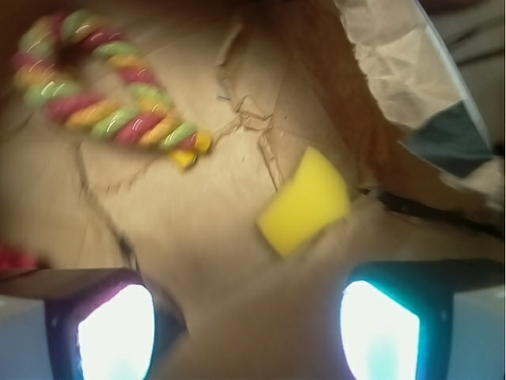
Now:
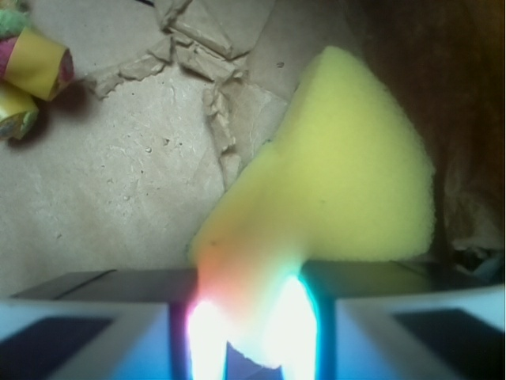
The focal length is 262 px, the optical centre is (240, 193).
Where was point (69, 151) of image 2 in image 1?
[207, 167]
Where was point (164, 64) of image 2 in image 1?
[238, 126]
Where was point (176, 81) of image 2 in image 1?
[244, 132]
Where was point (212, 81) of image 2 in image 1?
[258, 130]
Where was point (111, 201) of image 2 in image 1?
[226, 184]
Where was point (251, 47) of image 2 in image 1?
[272, 113]
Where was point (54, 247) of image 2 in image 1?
[207, 204]
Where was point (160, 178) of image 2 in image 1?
[243, 173]
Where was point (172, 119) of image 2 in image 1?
[244, 149]
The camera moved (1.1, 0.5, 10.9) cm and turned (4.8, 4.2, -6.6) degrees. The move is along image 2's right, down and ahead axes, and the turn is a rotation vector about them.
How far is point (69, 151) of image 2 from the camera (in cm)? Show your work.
Same point in image 1: (207, 167)
Lens distortion: too large to triangulate
Estimated depth ~ 6.6 cm
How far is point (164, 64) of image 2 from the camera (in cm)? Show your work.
Same point in image 1: (238, 126)
Lens distortion: small
With the camera's turn undone = (238, 126) rotated by (-4.8, -4.2, 6.6) degrees = (225, 148)
Disparity in y = 148 - 64 = 84 px
Pixels from centre = 148 - 193 = -45 px
Depth = (focal length * move down - pixels from centre * move ahead) / disparity = (262 * 0.5 - (-45) * 10.9) / 84 = (131 - (-490.5)) / 84 = 621.5 / 84 = 7.4 cm
